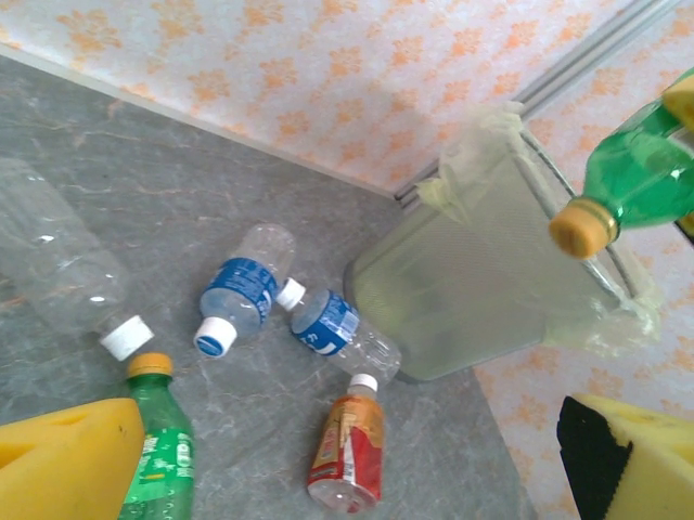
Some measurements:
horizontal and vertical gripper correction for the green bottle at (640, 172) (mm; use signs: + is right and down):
(157, -16)
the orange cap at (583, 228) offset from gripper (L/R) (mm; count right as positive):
126
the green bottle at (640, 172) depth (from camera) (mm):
227
